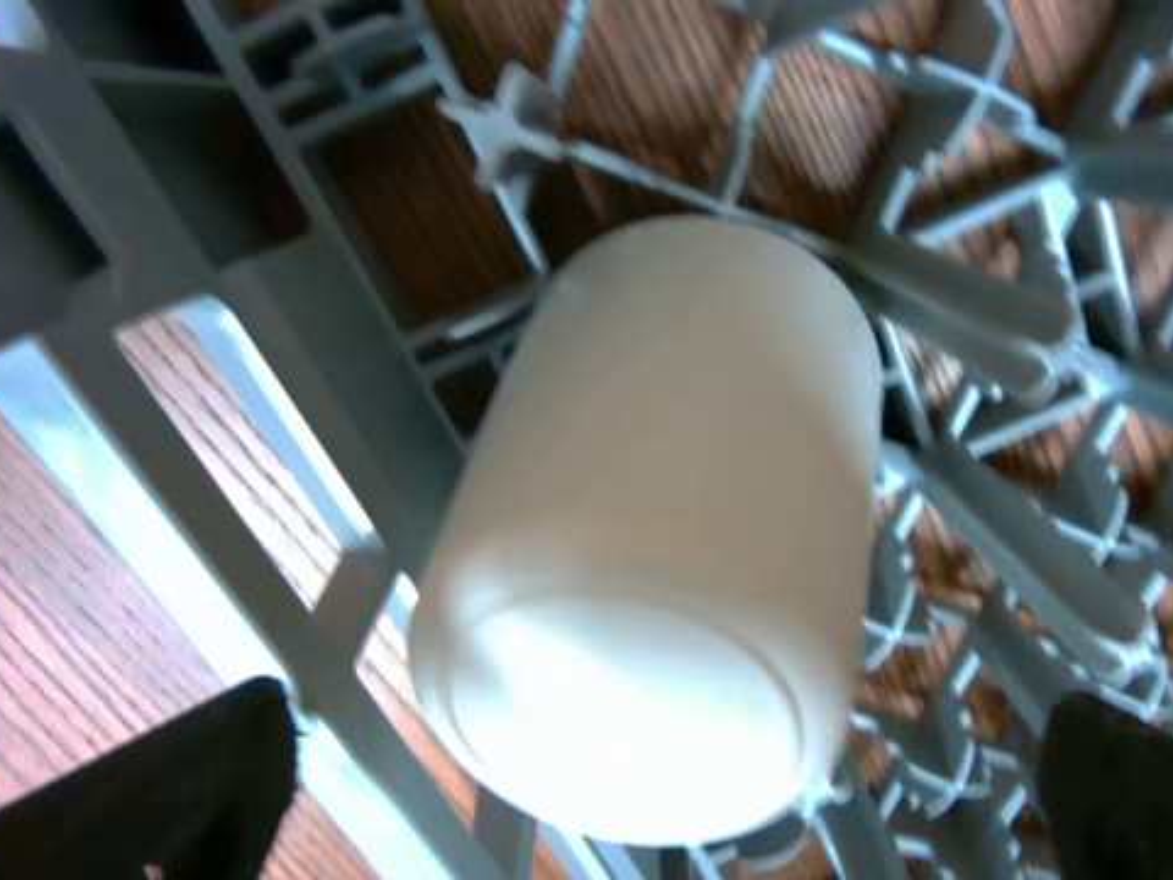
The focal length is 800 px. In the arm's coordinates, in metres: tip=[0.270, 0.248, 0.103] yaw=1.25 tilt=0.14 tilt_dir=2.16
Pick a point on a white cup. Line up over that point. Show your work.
White cup: pixel (658, 526)
Spot straight below the gripper: (664, 723)
Error right in the picture: about -0.001 m
Error up in the picture: about 0.024 m
Picture right, in the arm's axes = (cos(yaw), sin(yaw)) = (cos(1.25), sin(1.25)) = (0.315, 0.949)
Picture up, in the arm's axes = (-sin(yaw), cos(yaw)) = (-0.949, 0.315)
Move = error right * picture right + error up * picture up = -0.001 * (0.315, 0.949) + 0.024 * (-0.949, 0.315) = (-0.023, 0.007) m
Goal = tip + move = (0.270, 0.248) + (-0.023, 0.007) = (0.247, 0.255) m
Length of the move = sqrt((-0.023)^2 + 0.007^2) = 0.024 m
Lined up to begin with (within 0.02 m)? 0.024 >= 0.02, so no
